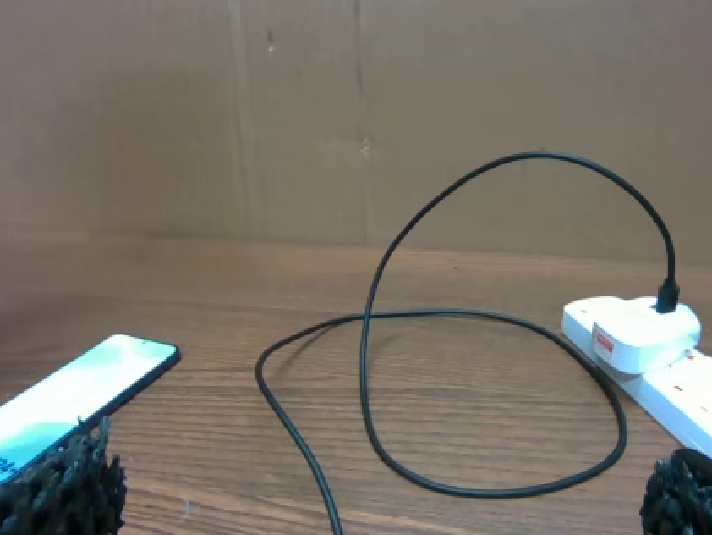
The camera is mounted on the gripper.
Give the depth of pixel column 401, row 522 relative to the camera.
The image puts pixel column 401, row 522 at a depth of 0.300 metres.
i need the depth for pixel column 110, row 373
Pixel column 110, row 373 appears at a camera distance of 0.437 metres.
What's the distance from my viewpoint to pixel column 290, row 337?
Pixel column 290, row 337 appears at a camera distance of 0.475 metres.
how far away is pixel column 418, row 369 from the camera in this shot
In camera coordinates, pixel column 418, row 369 has a depth of 0.427 metres.
